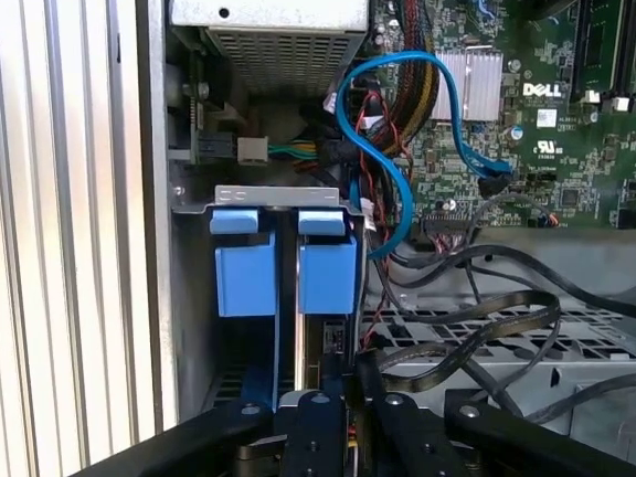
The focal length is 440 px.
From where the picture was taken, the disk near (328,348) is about 6.8 in away.
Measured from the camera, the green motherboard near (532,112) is 11.5 in away.
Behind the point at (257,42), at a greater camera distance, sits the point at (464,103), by 5.2 in.
